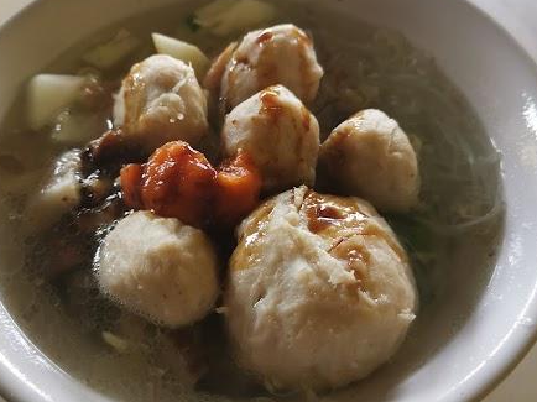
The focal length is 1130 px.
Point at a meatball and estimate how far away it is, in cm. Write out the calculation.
Location: (317, 291)
Opposite edges: (302, 390), (332, 197)
Size in pixels = sqrt((332 - 302)^2 + (390 - 197)^2) = 195 px
True size ≈ 5.2 cm
Depth = focal length * true size / size in pixels = 1130 * 5.2 / 195 = 30.1 cm
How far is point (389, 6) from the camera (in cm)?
38.2
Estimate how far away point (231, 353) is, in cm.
31.6
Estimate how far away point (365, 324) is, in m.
0.295
